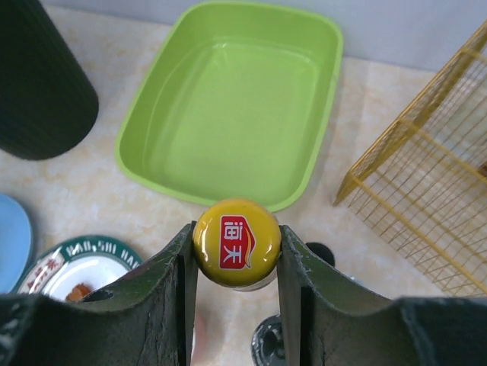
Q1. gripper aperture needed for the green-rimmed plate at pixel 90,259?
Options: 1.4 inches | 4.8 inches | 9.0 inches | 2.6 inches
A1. 2.6 inches

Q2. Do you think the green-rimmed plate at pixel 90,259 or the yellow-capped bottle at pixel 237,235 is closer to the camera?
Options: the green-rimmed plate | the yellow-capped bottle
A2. the yellow-capped bottle

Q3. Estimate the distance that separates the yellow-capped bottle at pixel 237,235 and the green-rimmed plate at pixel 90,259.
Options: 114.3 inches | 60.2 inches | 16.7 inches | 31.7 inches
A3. 16.7 inches

